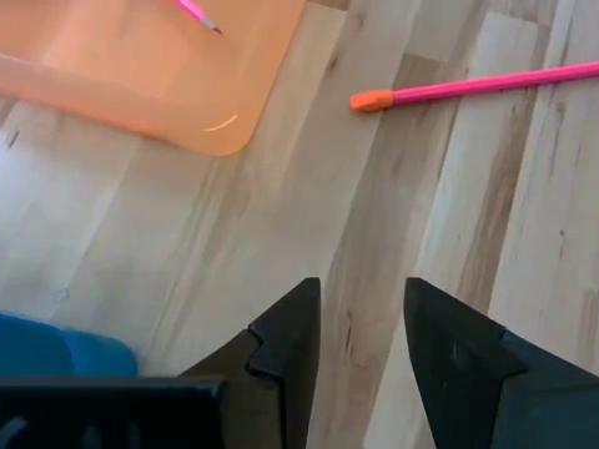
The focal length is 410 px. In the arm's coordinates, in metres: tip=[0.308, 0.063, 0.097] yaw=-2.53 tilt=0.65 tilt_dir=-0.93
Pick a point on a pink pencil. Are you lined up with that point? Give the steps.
Pink pencil: at (374, 100)
Going straight down, the gripper lands at: (355, 325)
Offset right in the image ≈ 0.013 m
Offset up in the image ≈ 0.132 m
Image right, in the arm's axes = (cos(yaw), sin(yaw)) = (cos(-2.53), sin(-2.53)) = (-0.819, -0.574)
Image up, in the arm's axes = (-sin(yaw), cos(yaw)) = (0.574, -0.819)
Move = offset right × image right + offset up × image up = 0.013 × (-0.819, -0.574) + 0.132 × (0.574, -0.819) = (0.065, -0.116) m
Target = tip + move = (0.308, 0.063) + (0.065, -0.116) = (0.373, -0.053) m
Distance to move = √(0.065² + (-0.116)²) = 0.133 m
Lined up (within 0.02 m)? 0.133 ≥ 0.02, so no
